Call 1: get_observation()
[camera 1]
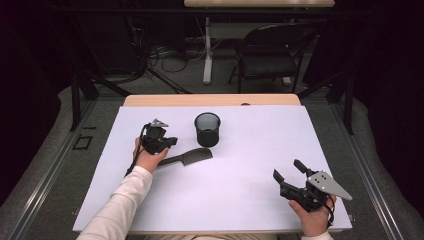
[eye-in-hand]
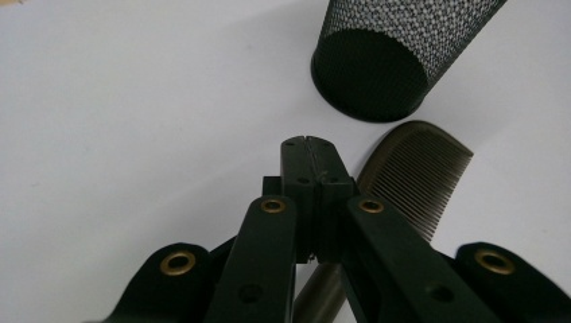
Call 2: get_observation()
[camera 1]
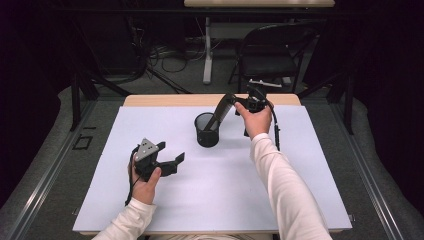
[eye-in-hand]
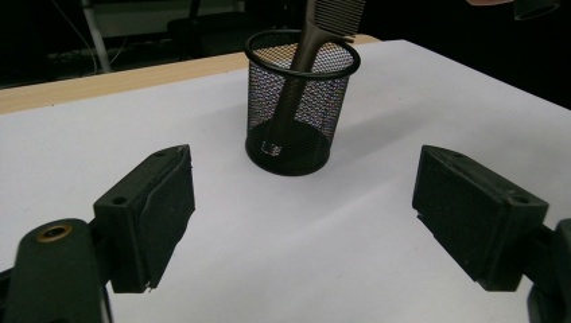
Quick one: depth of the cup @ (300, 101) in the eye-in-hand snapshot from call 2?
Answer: 8.4 inches
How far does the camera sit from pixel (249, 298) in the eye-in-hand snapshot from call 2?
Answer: 7.1 inches
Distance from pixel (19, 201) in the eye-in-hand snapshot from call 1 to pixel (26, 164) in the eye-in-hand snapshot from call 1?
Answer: 0.8 inches
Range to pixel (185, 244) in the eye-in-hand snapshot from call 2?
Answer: 8.0 inches
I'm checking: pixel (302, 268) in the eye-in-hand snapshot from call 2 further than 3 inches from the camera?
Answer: Yes
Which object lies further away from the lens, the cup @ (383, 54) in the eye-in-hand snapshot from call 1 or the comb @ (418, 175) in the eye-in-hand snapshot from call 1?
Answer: The comb
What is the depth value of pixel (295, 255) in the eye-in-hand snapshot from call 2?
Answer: 8.1 inches
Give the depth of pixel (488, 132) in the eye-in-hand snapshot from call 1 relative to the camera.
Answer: 7.9 inches
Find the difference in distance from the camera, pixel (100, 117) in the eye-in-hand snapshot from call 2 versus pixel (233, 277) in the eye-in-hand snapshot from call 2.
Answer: 4.3 inches
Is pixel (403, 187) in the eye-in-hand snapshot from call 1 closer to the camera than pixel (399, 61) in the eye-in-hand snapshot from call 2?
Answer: Yes
